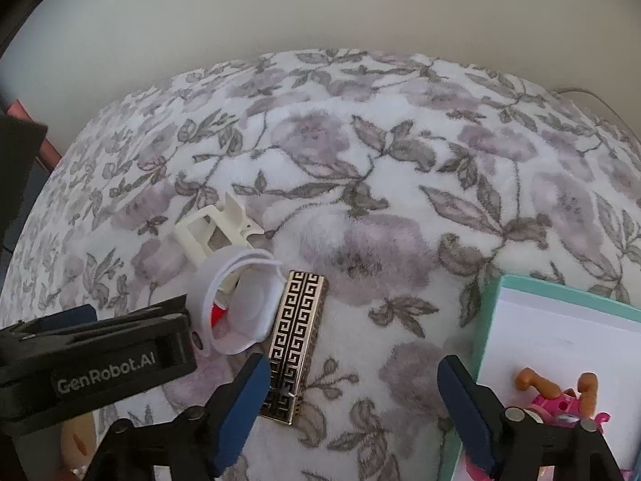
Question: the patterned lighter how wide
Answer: 0.022 m

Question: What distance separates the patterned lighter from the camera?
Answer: 0.137 m

